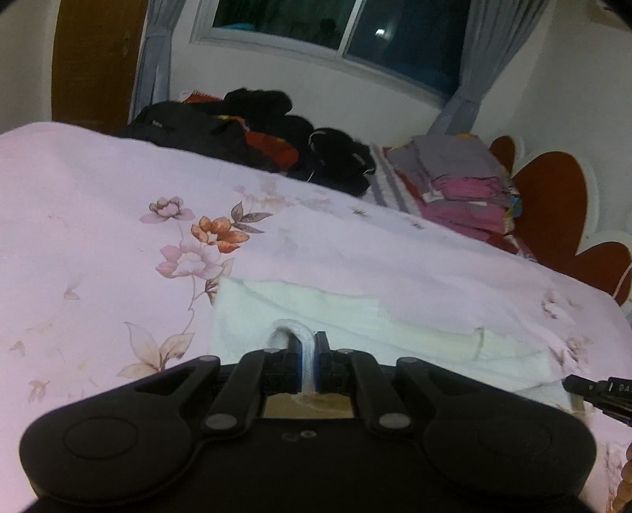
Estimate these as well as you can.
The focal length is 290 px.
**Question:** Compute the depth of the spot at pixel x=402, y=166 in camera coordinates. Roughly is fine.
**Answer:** 143cm.

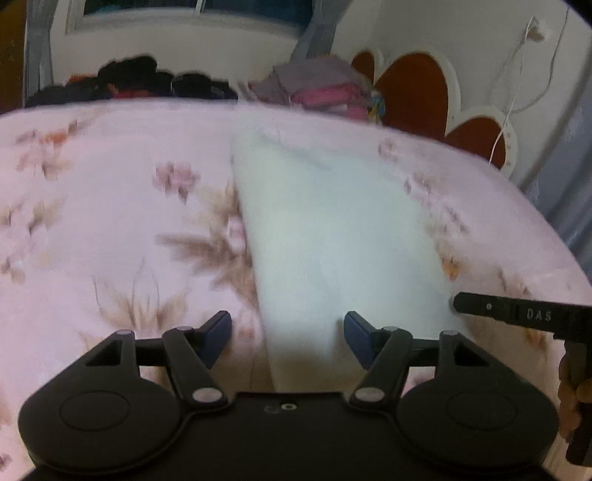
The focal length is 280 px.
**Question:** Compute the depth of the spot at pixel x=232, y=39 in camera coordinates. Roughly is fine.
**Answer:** 136cm.

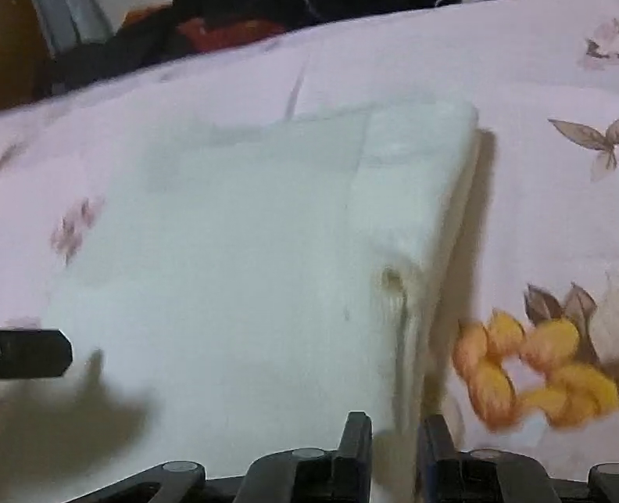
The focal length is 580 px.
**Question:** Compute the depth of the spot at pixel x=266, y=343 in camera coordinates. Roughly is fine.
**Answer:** 20cm.

